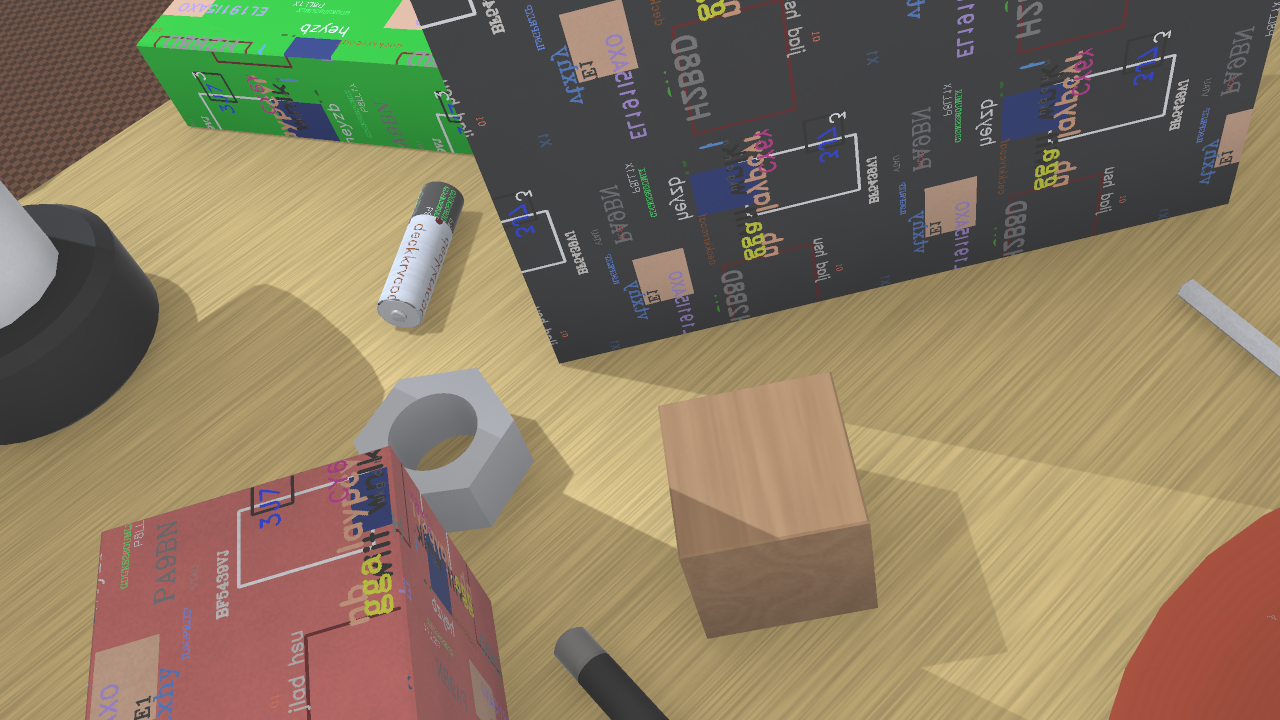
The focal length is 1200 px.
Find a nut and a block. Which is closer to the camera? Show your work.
Nut: at (443, 418), depth ≈ 33.3 cm
Block: at (768, 506), depth ≈ 25.9 cm
Compare the depths: 25.9 < 33.3
Closer: block
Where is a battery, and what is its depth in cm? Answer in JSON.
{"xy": [421, 255], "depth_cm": 36.9}
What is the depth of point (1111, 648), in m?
0.267
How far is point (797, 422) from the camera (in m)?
0.270
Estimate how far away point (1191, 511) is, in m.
0.283
